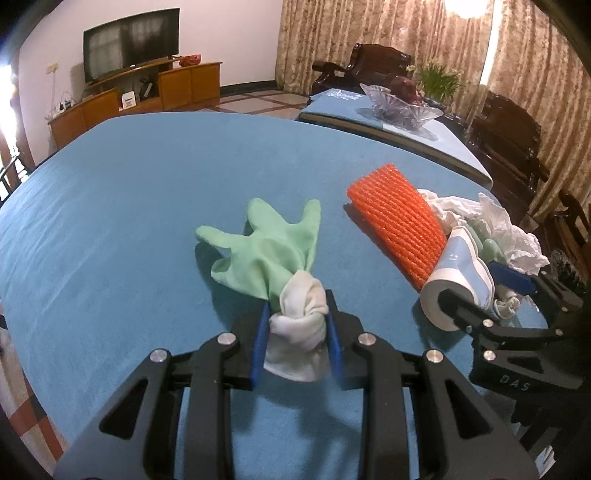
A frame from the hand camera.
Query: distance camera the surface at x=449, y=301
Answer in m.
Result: about 0.133 m
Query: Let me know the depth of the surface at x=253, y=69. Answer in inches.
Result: about 108.6 in
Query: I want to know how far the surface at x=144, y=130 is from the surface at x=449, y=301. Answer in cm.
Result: about 62.6 cm
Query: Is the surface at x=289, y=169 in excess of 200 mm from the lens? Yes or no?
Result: yes
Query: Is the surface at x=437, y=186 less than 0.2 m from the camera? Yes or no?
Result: no
